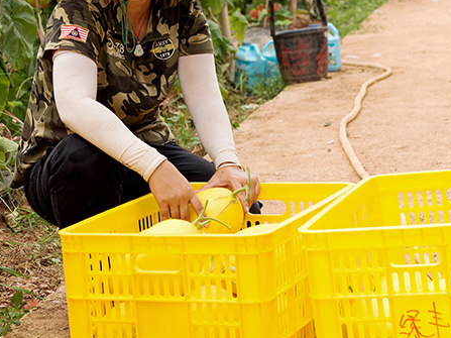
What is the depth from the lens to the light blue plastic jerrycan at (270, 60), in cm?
662.1
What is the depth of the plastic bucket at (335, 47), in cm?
696.1
